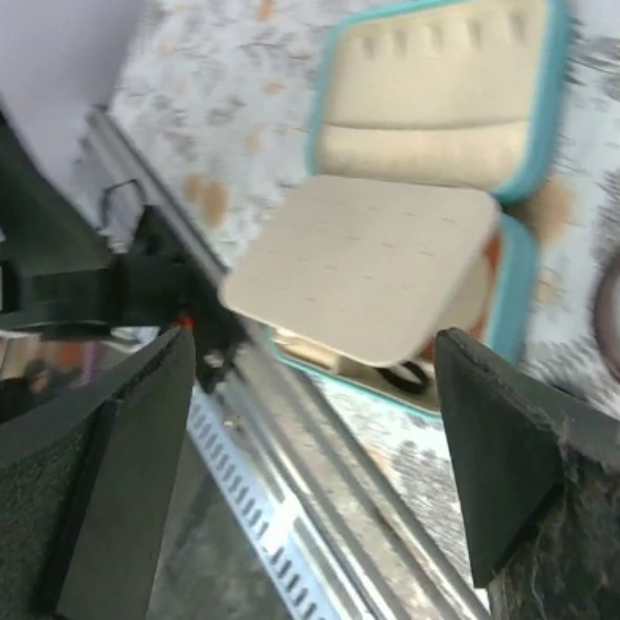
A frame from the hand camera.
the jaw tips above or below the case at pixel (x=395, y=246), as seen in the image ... below
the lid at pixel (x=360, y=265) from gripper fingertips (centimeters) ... 17
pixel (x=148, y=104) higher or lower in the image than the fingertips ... higher
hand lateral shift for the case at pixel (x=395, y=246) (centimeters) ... right by 4
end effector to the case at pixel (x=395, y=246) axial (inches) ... 5
